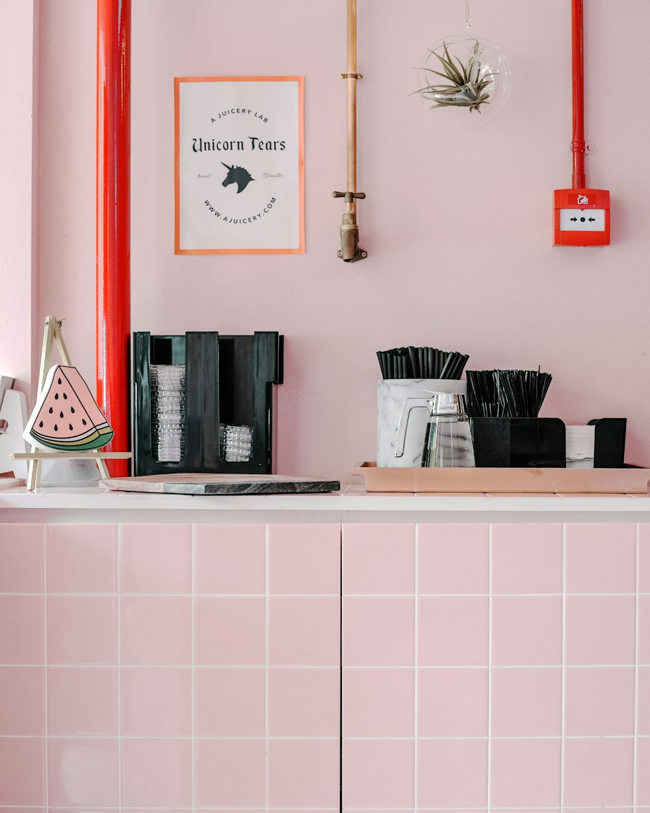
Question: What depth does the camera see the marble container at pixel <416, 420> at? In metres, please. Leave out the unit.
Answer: 1.646

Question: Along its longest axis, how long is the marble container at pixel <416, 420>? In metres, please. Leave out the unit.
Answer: 0.142

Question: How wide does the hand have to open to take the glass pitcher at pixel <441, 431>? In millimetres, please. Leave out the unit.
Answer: 116

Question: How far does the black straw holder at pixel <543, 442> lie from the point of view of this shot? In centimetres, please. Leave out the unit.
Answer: 160.9

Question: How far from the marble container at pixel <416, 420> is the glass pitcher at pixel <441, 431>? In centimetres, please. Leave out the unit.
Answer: 5.2

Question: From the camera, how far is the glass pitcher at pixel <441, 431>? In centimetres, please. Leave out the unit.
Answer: 160.8

